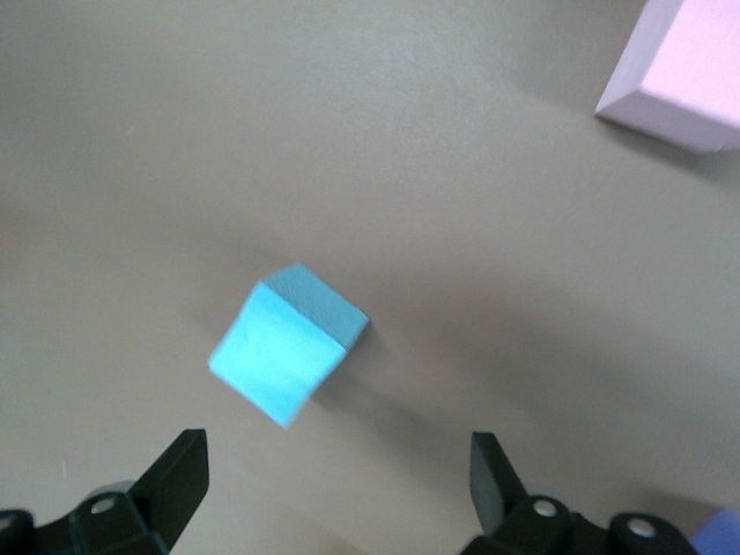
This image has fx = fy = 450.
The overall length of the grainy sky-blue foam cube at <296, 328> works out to 8.5 centimeters.
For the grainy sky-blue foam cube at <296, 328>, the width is 5.9 centimeters.
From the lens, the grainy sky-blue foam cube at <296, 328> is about 24.3 centimeters away.
